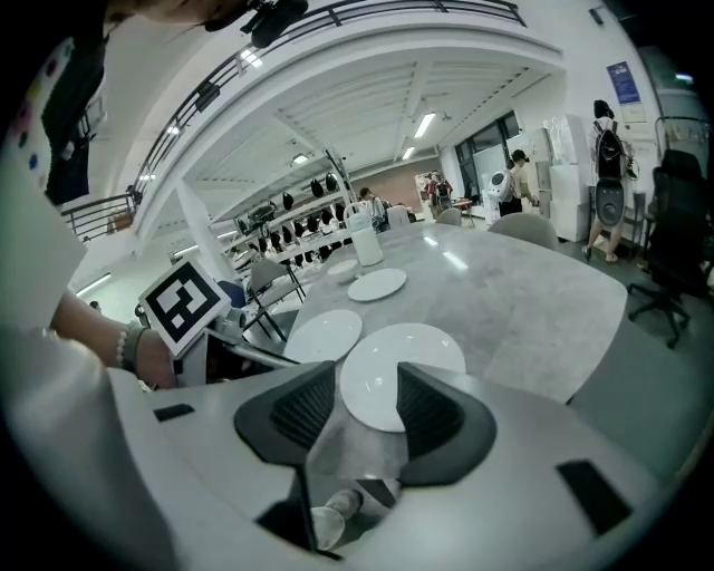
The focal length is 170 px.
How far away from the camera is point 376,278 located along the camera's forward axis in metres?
0.457

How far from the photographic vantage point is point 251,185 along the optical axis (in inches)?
130.62

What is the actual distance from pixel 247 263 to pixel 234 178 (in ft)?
7.442

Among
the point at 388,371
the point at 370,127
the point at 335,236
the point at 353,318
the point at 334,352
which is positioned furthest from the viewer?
the point at 370,127

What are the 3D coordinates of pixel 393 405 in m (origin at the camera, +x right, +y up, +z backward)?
(0.031, -0.128, -0.151)

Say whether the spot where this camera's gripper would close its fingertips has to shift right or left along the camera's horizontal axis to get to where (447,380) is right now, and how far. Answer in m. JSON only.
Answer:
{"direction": "right", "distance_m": 0.049}

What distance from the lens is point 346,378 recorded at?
0.657 ft

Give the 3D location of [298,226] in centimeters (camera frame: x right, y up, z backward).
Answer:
(-91.7, 78.6, -226.0)

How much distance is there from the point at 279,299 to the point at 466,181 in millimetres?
5615

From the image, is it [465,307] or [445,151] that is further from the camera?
[445,151]

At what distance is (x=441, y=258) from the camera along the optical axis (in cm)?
45.7

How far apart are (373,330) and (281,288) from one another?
167.0cm

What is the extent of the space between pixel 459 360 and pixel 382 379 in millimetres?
92

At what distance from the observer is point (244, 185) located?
3.112 metres

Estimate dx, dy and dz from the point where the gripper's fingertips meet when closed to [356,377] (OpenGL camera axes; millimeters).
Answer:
(-1, -69, -92)

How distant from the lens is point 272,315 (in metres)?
2.210

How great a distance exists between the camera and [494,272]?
30.2cm

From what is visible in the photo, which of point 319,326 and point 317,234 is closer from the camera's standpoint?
point 319,326

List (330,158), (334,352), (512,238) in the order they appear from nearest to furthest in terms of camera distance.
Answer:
(334,352) → (512,238) → (330,158)

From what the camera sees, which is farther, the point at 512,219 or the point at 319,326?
the point at 512,219

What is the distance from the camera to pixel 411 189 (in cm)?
450.8

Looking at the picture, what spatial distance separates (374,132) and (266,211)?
117.96 inches

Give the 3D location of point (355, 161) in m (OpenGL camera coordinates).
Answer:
(-0.206, 3.341, -4.084)

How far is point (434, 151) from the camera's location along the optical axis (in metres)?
4.146

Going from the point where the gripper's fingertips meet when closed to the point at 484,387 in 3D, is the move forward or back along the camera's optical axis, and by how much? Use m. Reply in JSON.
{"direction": "back", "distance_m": 0.046}

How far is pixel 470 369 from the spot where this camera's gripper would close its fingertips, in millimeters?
148

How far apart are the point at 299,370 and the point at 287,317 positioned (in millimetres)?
2190
